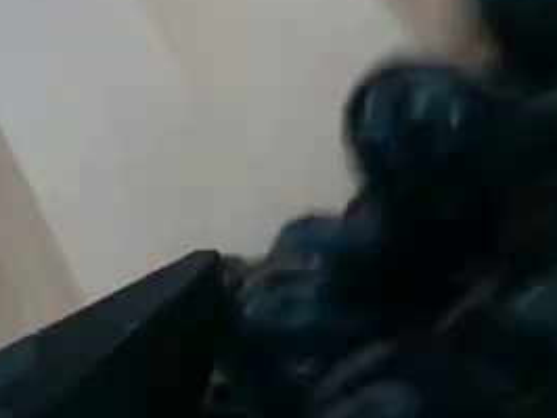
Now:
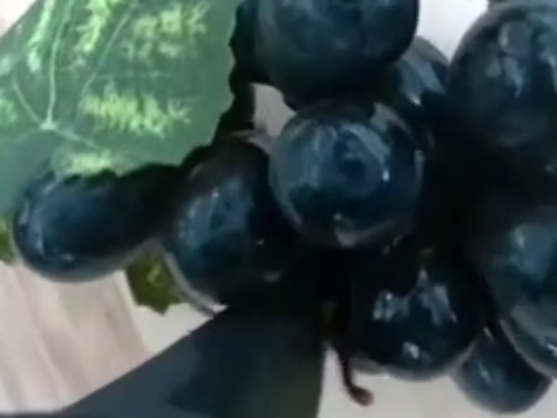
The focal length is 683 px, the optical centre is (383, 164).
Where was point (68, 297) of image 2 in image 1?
hidden
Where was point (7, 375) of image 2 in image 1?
out of view
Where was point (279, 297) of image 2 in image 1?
on the gripper
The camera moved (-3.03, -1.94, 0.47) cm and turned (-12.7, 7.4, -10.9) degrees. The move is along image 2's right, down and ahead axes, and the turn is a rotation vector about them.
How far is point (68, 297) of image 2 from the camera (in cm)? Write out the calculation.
In image 1: hidden, so can't triangulate
Estimated depth: about 12.9 cm
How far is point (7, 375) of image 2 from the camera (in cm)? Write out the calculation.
In image 1: out of view, so can't triangulate
Estimated depth: about 12.9 cm
